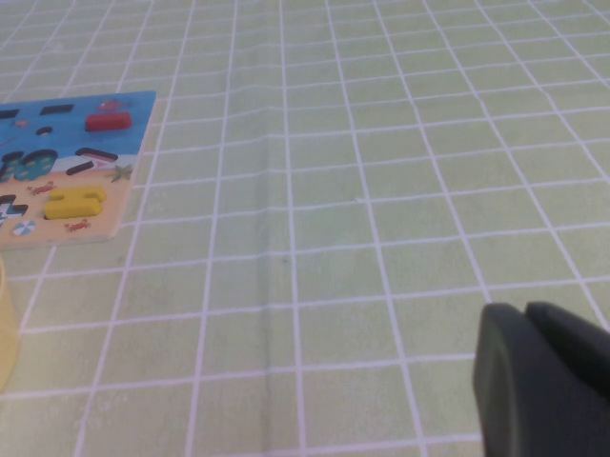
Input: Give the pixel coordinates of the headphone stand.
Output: Not in view.
